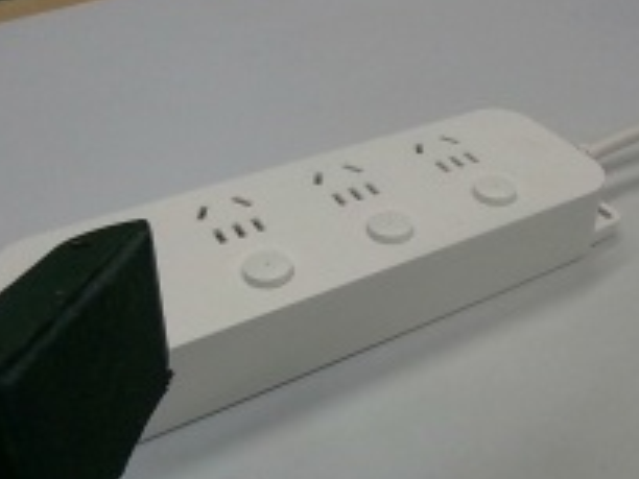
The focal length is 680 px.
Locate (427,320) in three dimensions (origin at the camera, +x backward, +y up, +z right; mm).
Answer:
(-224, -27, 36)

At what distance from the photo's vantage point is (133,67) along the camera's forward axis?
1.322ft

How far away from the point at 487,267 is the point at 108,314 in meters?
0.161

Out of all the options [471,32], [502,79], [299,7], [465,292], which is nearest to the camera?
[465,292]

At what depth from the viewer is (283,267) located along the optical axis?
203mm

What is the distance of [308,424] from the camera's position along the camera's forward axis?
195 mm

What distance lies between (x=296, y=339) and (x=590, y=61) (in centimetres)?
28.9

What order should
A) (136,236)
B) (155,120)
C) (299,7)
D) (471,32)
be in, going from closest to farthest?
(136,236) < (155,120) < (471,32) < (299,7)

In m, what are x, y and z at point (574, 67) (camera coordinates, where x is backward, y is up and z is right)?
(-0.387, 0.099, 0.147)

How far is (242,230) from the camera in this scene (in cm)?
22.0

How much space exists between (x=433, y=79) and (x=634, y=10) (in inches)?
7.34

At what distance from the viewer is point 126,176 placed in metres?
0.309

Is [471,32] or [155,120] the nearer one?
[155,120]

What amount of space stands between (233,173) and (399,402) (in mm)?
146

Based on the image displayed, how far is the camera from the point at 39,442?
0.234 feet

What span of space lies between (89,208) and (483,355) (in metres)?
0.173

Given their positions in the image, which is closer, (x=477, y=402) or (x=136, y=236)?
(x=136, y=236)

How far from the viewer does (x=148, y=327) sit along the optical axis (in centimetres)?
9.7

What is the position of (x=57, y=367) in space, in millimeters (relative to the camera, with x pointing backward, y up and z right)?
(-75, -14, -28)

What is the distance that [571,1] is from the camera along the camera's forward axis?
478mm

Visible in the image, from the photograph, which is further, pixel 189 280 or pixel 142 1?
pixel 142 1

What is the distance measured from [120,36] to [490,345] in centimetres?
32.8

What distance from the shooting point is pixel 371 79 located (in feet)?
1.252
